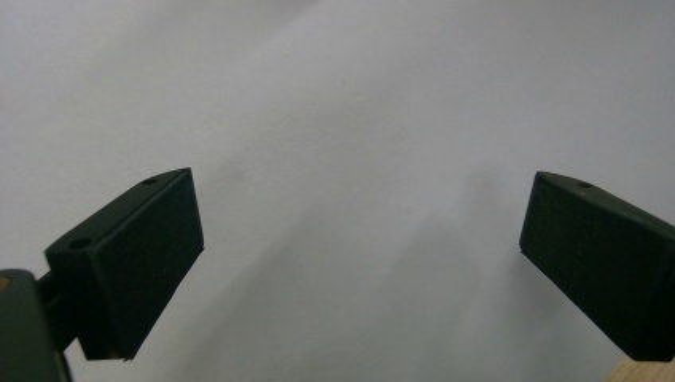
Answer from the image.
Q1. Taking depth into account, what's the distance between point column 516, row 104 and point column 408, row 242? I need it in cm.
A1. 6.9 cm

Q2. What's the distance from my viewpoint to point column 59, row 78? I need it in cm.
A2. 17.3 cm

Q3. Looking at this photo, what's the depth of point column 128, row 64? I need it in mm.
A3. 170 mm

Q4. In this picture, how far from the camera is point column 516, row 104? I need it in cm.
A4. 13.1 cm

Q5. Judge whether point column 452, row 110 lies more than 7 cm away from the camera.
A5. Yes

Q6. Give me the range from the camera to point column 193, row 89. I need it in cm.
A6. 15.7 cm

